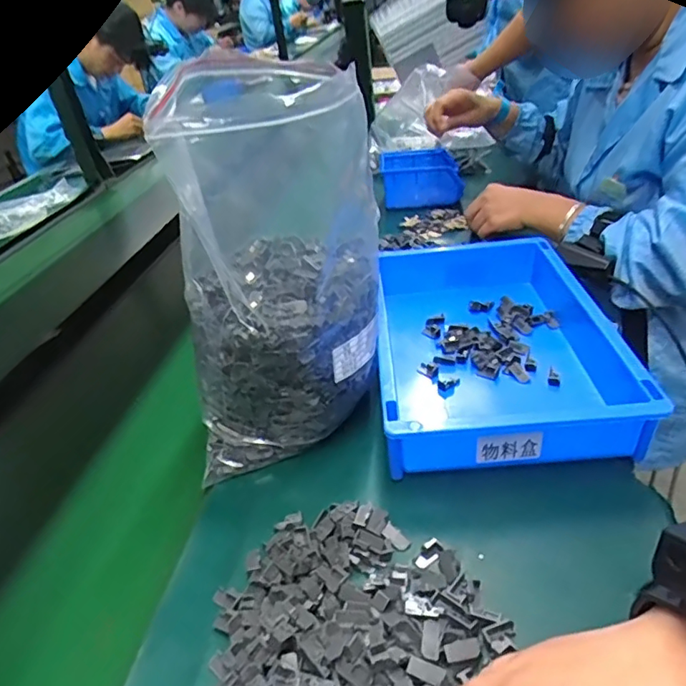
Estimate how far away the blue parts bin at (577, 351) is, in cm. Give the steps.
Endpoints: (380, 408), (673, 410)
Physical size ≈ 29.1 cm
Size in the image = √((673 − 380)² + (410 − 408)²) = 293 px
Focal length ≈ 550 px
Depth = focal length × physical size ÷ size in the image = 550 × 29.1 ÷ 293 = 54.6 cm
